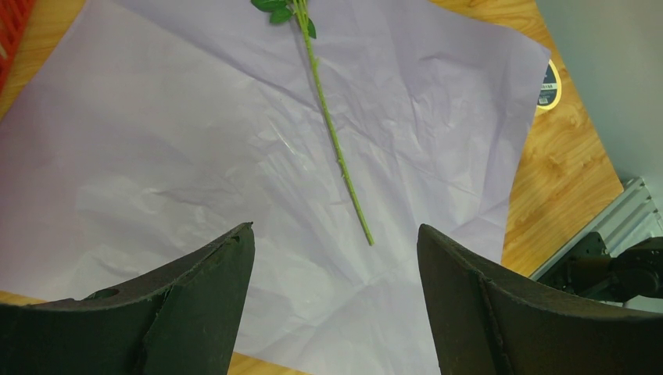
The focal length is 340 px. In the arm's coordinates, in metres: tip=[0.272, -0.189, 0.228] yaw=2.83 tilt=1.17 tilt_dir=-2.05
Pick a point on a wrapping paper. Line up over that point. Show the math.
Wrapping paper: pixel (166, 144)
Where the gripper would land: (255, 255)
Error right in the picture ~ -0.094 m
Error up in the picture ~ 0.104 m
Picture right, in the arm's axes = (cos(yaw), sin(yaw)) = (cos(2.83), sin(2.83)) = (-0.952, 0.307)
Picture up, in the arm's axes = (-sin(yaw), cos(yaw)) = (-0.307, -0.952)
Move = error right * picture right + error up * picture up = -0.094 * (-0.952, 0.307) + 0.104 * (-0.307, -0.952) = (0.058, -0.128) m
Target = tip + move = (0.272, -0.189) + (0.058, -0.128) = (0.330, -0.317) m
Distance to move = sqrt(0.058**2 + (-0.128)**2) = 0.141 m
Lined up to begin with (within 0.02 m)? 0.141 >= 0.02, so no
